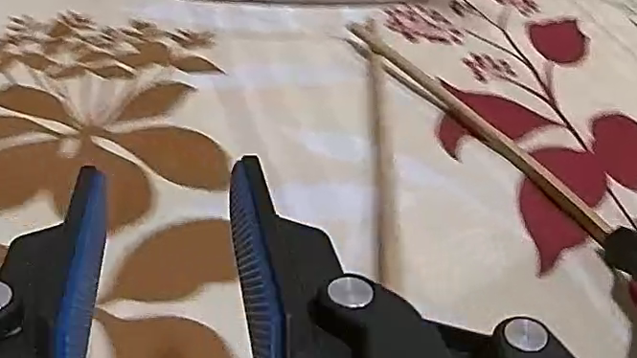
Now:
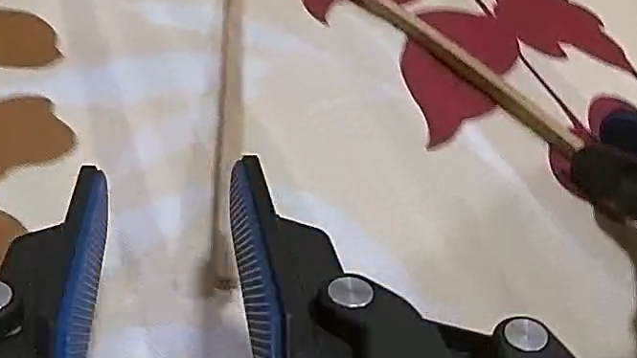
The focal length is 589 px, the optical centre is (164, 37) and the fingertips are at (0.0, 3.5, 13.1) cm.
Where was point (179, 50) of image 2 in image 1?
[337, 179]
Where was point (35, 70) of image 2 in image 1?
[215, 192]
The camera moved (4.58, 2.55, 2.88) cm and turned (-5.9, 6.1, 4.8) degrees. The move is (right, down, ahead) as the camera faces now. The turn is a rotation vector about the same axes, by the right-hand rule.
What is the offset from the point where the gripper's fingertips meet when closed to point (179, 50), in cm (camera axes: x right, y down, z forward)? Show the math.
Match in image 1: (337, 179)
Lens distortion: too large to triangulate
Depth by eye ≈ 21.9 cm
Right of the camera = (x − centre x) × depth / focal length = (179 − 164) × 21.9 / 589 = 0.6 cm
Down from the camera = (y − centre y) × depth / focal length = (50 − 37) × 21.9 / 589 = 0.5 cm
From the fingertips = (right, down, depth) − fingertips = (0.6, 0.5, 21.9) − (0.0, 3.5, 13.1) = (0.6, -3.0, 8.8) cm
Would closing now pinch that exact spot? no
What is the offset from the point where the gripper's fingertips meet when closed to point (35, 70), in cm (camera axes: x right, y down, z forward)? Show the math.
Match in image 1: (215, 192)
Lens distortion: small
With the camera's turn undone = (215, 192) rotated by (5.9, -6.1, -4.8) degrees = (162, 126)
Parallax in x = 162 − 35 = 127 px
Pixels from centre = 162 − 164 = -2 px
Depth = (focal length × move right − pixels from centre × move ahead) / parallax = (589 × 4.58 − (-2) × 2.88) / 127 = (2697.62 − (-5.76)) / 127 = 2703.38 / 127 = 21.3 cm
Right of the camera = (x − centre x) × depth / focal length = (35 − 164) × 21.3 / 589 = -4.7 cm
Down from the camera = (y − centre y) × depth / focal length = (70 − 37) × 21.3 / 589 = 1.2 cm
From the fingertips = (right, down, depth) − fingertips = (-4.7, 1.2, 21.3) − (0.0, 3.5, 13.1) = (-4.7, -2.3, 8.2) cm
Would closing now pinch that exact spot? no
